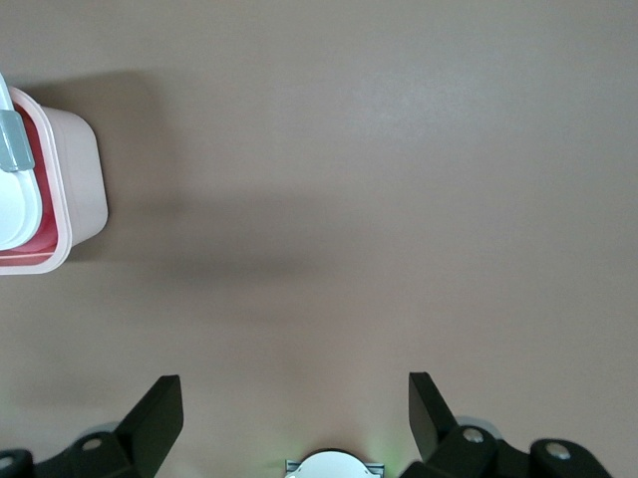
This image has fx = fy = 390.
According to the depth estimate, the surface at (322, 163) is 59.2 centimetres from the camera.
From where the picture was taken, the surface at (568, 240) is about 59.9 centimetres away.
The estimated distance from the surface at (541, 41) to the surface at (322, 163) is 35.0 centimetres.
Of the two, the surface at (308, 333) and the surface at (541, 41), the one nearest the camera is the surface at (541, 41).
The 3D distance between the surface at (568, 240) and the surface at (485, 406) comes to 32.1 centimetres.
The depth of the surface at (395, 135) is 57.5 centimetres.
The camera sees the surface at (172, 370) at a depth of 70.0 centimetres.
